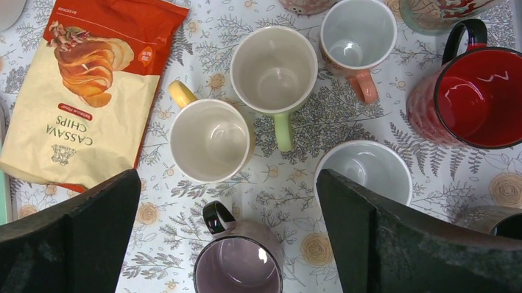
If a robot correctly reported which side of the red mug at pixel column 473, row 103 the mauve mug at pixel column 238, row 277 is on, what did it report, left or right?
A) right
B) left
B)
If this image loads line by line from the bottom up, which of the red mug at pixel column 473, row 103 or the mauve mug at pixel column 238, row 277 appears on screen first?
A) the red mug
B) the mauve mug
B)
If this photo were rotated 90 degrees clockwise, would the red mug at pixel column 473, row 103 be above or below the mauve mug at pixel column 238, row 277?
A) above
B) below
B)
